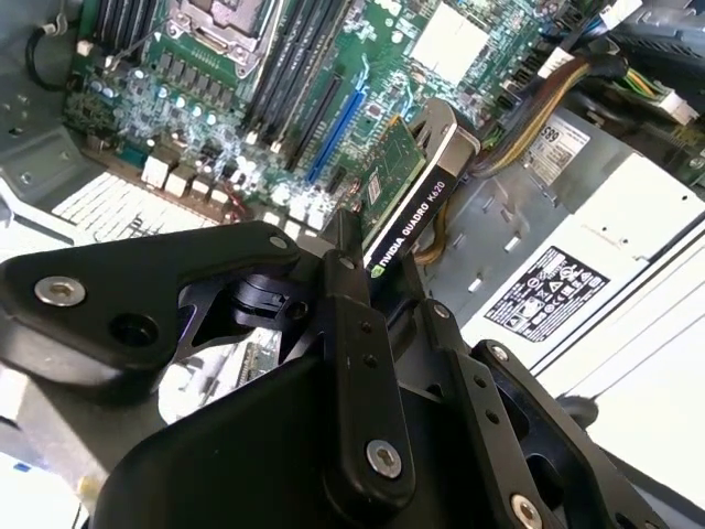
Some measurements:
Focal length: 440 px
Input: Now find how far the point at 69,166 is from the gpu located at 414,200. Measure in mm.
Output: 299 mm
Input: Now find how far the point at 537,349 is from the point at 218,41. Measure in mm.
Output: 327 mm
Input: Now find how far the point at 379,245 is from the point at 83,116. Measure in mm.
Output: 348 mm
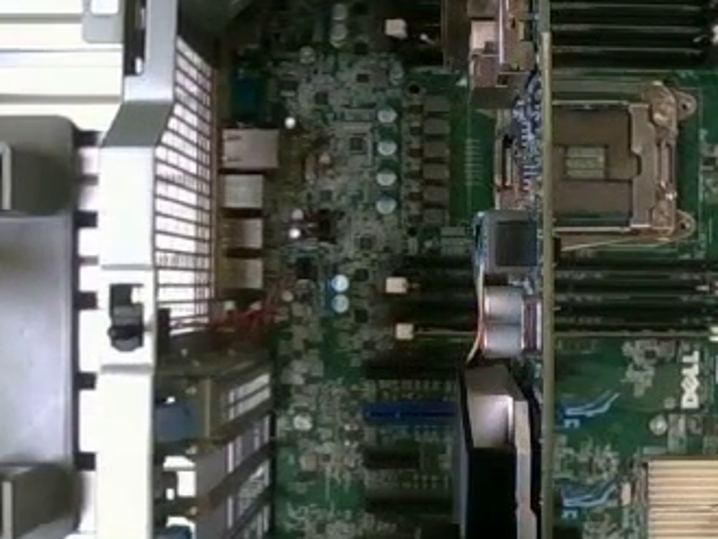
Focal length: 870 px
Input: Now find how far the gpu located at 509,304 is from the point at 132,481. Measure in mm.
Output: 146 mm
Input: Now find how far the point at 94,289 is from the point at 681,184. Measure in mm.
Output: 285 mm
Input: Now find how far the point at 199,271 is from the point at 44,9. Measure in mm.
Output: 187 mm
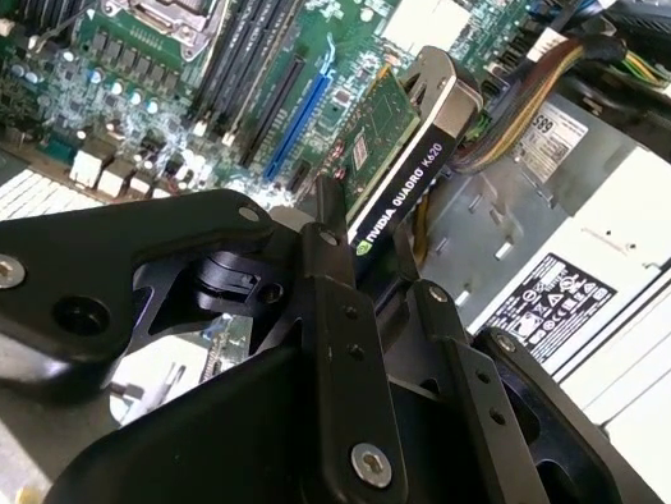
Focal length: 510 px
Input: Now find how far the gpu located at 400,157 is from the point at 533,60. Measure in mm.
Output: 224 mm
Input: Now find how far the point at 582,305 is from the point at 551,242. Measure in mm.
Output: 46 mm
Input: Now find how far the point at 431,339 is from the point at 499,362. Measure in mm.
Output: 19 mm
